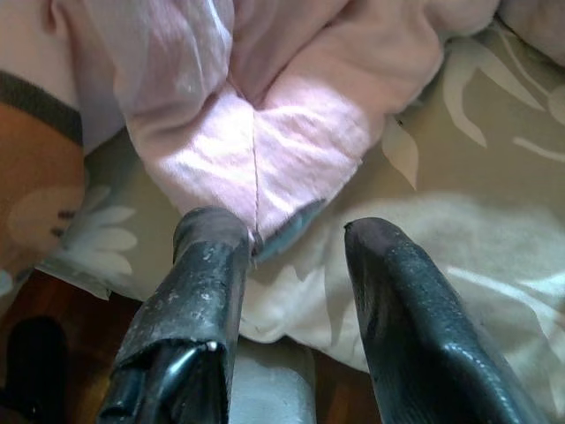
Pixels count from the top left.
[request] Compared with the spot at x=407, y=267, is the spot at x=116, y=222 farther from the camera?
[reply] Yes.
[request] Judge whether the spot at x=320, y=41 lies more than 5 centimeters away from the camera.
[reply] Yes.
[request] distance camera the spot at x=382, y=201
Measure in cm. Leave out the unit.
[reply] 15.3
[request] Which lies at a shorter distance from the camera: the spot at x=421, y=284 or the spot at x=483, y=176?
[reply] spot at x=421, y=284
[request] Using depth, how far is the spot at x=450, y=56 from the spot at x=382, y=201 (cm)? Leave out the unit.
[reply] 7.4
